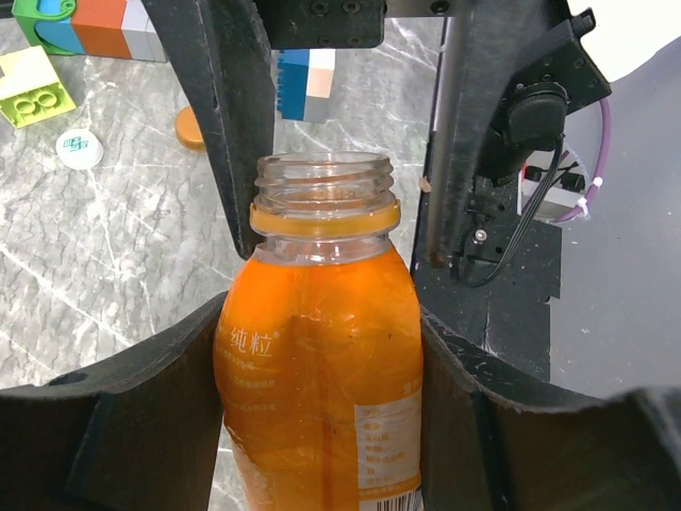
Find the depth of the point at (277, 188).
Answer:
Its depth is about 9.9 cm.
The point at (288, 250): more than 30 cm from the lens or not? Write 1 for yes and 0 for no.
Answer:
0
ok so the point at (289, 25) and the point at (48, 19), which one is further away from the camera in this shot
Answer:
Probably the point at (48, 19).
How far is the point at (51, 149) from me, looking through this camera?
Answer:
The point at (51, 149) sits about 32.4 cm away.
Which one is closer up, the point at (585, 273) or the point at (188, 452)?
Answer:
The point at (188, 452) is closer.
